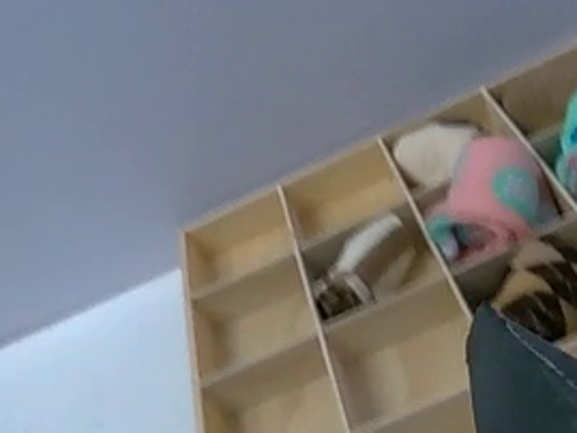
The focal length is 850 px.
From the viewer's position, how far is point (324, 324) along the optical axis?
0.672 meters

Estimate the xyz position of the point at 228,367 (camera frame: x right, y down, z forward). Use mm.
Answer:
(-49, 122, 679)

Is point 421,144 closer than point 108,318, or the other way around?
point 421,144

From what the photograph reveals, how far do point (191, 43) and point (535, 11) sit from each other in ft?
1.046

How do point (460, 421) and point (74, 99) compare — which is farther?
point (74, 99)

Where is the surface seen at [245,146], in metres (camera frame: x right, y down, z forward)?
(-0.043, -0.068, 0.830)

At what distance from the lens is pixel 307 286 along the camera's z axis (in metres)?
0.707

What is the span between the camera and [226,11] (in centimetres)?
74.7

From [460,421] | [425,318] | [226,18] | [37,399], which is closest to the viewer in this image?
[460,421]

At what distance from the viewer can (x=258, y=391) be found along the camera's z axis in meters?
0.688

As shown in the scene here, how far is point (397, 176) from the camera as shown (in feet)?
2.521

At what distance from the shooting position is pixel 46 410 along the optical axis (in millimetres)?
809

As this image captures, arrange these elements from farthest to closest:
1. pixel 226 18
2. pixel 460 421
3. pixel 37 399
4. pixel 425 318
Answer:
pixel 37 399, pixel 226 18, pixel 425 318, pixel 460 421

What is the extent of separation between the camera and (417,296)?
66.1 centimetres

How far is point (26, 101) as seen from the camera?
30.21 inches

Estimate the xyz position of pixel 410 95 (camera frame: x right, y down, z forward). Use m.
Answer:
(0.117, -0.117, 0.823)

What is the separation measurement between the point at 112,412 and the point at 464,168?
1.260 feet

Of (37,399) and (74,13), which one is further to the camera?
(37,399)

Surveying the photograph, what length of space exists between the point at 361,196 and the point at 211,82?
18.5 cm

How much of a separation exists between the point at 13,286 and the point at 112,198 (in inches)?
6.13

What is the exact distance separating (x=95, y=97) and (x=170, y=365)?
25.8 cm

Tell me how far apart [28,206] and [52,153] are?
68 millimetres

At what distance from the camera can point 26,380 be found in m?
0.859
